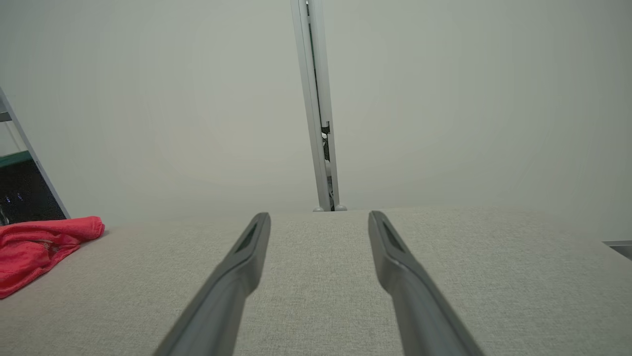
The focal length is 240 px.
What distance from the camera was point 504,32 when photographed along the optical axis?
53.6cm

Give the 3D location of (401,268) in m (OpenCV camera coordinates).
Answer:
(0.028, 0.023, 0.077)

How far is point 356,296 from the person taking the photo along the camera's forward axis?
0.261m

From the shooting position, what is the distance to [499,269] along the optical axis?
278mm

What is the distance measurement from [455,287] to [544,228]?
0.698 feet

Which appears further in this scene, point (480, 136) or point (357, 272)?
point (480, 136)

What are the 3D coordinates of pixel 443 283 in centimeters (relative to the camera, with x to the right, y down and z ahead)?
(14.3, 9.5, 26.7)

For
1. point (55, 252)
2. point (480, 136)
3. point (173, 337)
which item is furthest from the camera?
point (480, 136)

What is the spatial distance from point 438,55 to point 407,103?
125 mm

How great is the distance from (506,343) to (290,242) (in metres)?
0.272

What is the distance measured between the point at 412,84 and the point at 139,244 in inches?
27.45

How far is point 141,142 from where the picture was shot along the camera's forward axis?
2.455 ft

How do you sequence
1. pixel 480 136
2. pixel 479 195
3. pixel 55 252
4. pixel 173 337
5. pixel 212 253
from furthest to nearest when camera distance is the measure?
pixel 479 195
pixel 480 136
pixel 55 252
pixel 212 253
pixel 173 337

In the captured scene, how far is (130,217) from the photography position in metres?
0.866

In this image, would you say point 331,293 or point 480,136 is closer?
point 331,293

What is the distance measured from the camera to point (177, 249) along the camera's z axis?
1.299 feet

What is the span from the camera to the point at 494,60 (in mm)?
562

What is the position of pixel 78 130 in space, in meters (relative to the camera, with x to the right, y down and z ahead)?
(-0.757, -0.213, 0.752)

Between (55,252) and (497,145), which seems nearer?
(55,252)

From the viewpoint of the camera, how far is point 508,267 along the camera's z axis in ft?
0.922

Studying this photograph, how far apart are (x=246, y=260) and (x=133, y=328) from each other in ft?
0.905

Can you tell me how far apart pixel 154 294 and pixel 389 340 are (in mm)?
279

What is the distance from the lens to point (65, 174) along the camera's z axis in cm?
82.4
